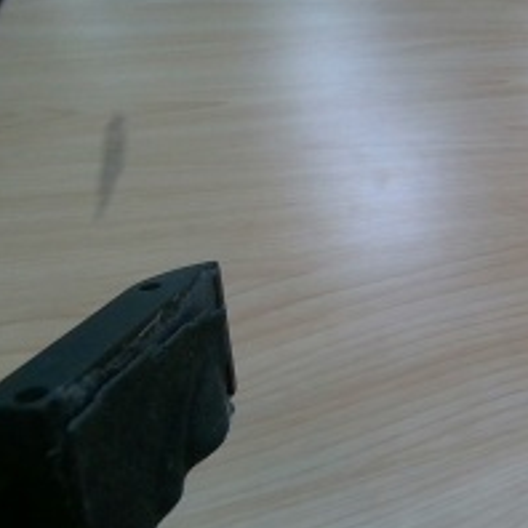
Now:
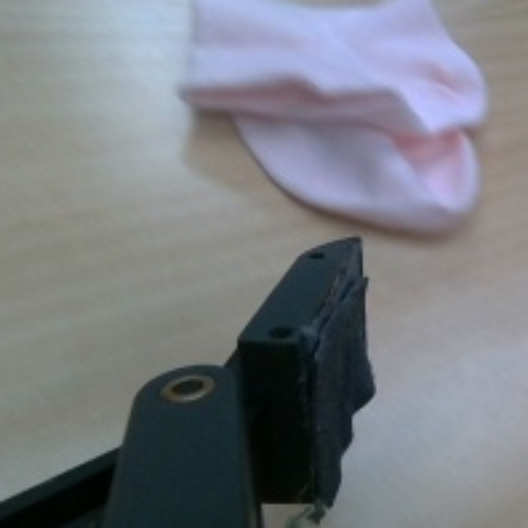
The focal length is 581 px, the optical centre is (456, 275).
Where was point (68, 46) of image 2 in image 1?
[496, 156]
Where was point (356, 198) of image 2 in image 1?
out of view
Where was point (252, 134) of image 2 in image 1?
out of view
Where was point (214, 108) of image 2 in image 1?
out of view
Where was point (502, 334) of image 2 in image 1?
out of view
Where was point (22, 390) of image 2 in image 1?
out of view
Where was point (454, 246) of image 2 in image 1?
out of view
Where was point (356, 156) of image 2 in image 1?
out of view
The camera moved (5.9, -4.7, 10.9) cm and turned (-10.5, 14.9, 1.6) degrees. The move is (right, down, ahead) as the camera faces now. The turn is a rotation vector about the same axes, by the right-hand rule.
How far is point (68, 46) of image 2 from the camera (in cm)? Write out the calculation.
Same point in image 1: (496, 156)
Lens distortion: small
Corrected for the turn = (496, 156) rotated by (10.5, -14.9, -1.6) degrees = (336, 37)
Parallax in x = 336 - 68 = 268 px
Pixels from centre = 336 - 456 = -120 px
Depth = (focal length * move right - pixels from centre * move ahead) / parallax = (581 * 5.9 - (-120) * 10.9) / 268 = (3427.9 - (-1308)) / 268 = 4735.9 / 268 = 17.7 cm
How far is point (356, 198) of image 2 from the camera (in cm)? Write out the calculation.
Same point in image 1: out of view, so can't triangulate
Depth ~ 16.1 cm
